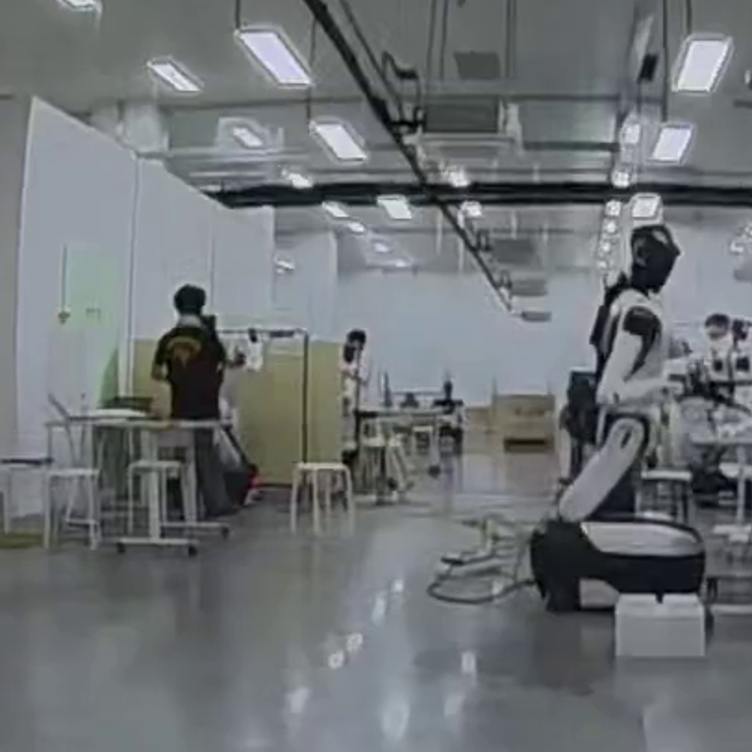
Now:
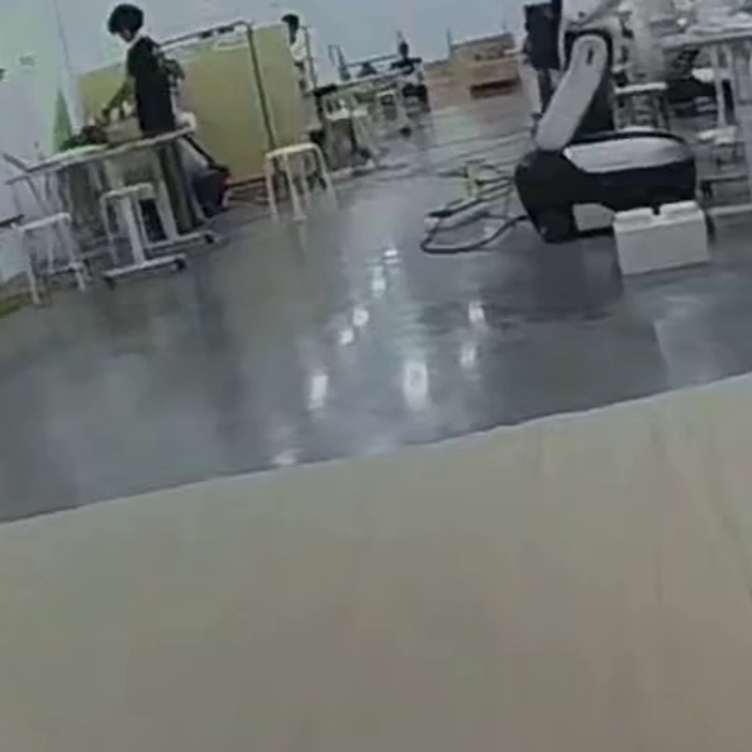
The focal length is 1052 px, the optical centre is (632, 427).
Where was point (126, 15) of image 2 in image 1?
[192, 295]
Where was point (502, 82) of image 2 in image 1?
[536, 440]
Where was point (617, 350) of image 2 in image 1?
[599, 729]
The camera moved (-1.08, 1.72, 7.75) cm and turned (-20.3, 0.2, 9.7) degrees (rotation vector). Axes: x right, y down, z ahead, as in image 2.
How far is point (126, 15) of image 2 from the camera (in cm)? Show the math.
In image 1: (192, 295)
Lens distortion: too large to triangulate
Depth ≈ 602.3 cm
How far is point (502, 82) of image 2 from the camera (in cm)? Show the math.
In image 1: (536, 440)
Lens distortion: too large to triangulate
Depth ≈ 666.4 cm
